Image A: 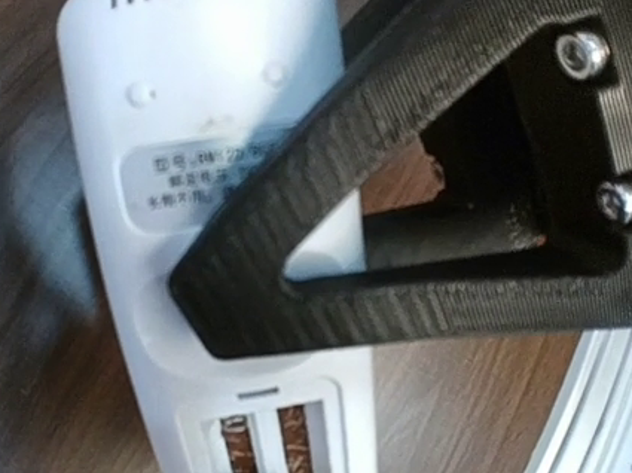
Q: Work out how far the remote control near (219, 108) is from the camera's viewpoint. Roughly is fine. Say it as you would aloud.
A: six centimetres
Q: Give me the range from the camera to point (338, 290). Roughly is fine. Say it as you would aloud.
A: seven centimetres
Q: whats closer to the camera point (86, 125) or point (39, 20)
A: point (86, 125)
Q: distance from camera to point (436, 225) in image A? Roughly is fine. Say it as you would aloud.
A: ten centimetres
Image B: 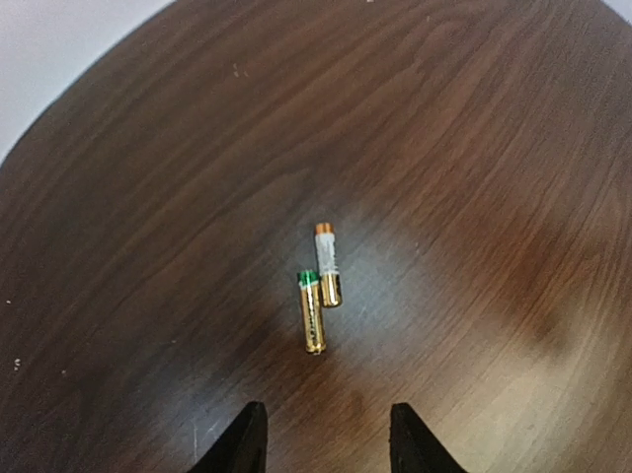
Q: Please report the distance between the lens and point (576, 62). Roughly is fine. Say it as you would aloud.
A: twenty-two centimetres
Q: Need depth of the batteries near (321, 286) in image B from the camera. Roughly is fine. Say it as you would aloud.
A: seventeen centimetres
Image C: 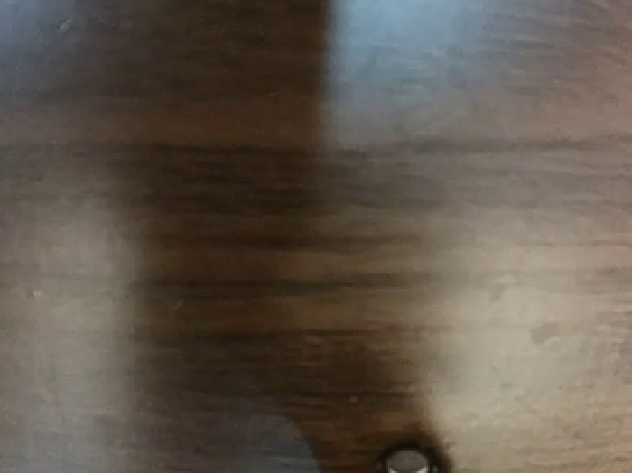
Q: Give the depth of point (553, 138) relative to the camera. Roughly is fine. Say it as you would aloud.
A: seven centimetres
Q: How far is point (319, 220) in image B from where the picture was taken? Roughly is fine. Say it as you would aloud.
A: nineteen centimetres
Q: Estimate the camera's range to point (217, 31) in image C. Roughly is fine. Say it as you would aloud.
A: six centimetres
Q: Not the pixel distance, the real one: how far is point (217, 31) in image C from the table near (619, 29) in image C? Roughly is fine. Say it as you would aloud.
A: five centimetres
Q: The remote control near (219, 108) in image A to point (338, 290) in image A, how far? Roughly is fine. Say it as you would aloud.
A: three centimetres
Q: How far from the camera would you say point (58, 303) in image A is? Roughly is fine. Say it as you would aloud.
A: fifteen centimetres
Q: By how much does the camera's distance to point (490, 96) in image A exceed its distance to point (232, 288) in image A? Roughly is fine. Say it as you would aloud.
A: three centimetres
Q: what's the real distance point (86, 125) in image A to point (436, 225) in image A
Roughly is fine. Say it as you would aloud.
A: seven centimetres
